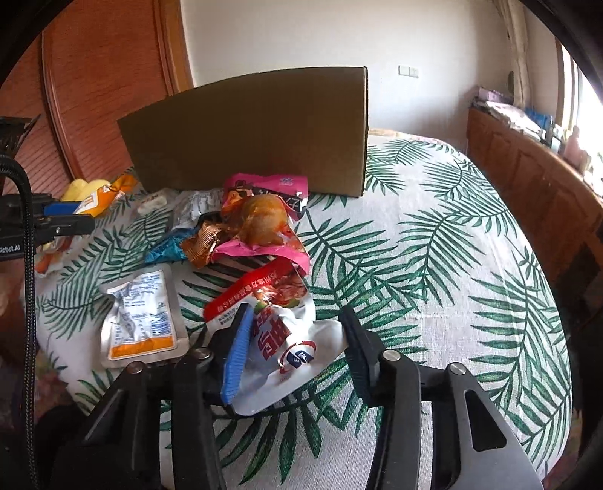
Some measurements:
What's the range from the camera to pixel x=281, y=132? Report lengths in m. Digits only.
0.184
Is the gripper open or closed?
The gripper is open, with a gap between its two jaws.
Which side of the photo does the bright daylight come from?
The bright daylight comes from a window on the right side.
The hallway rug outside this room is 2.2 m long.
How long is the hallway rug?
The hallway rug is 2.2 m long.
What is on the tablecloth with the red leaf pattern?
The leaves on the tablecloth are green, not red, and several food packets and a cardboard box are on it.
